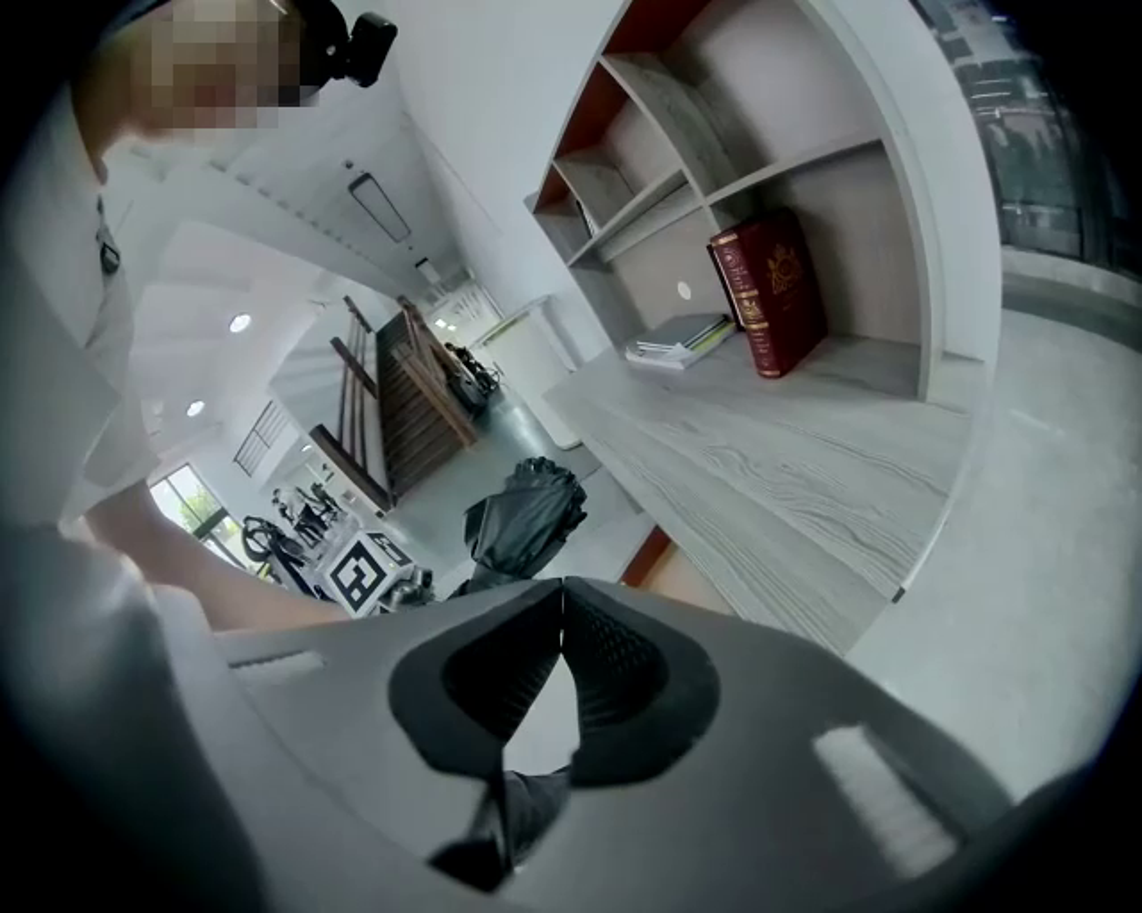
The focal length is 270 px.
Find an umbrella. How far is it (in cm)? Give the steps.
Location: (518, 528)
Edges: (477, 567), (571, 472)
Span in the image = sqrt((571 - 477)**2 + (567 - 472)**2) = 134 px
Actual span ~ 13.8 cm
Depth = focal length * actual span / span in the image = 270 * 13.8 / 134 = 27.8 cm
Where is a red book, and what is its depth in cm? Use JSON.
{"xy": [762, 261], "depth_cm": 26.7}
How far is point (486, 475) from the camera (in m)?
1.96
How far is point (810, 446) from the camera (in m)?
0.23
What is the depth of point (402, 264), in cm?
289.3
